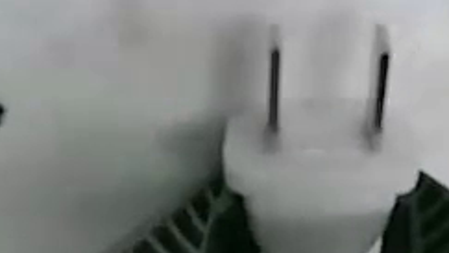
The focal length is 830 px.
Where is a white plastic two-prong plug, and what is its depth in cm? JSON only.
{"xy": [318, 168], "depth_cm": 11.3}
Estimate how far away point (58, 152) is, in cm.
11.9
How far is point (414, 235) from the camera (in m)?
0.109
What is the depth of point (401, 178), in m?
0.114
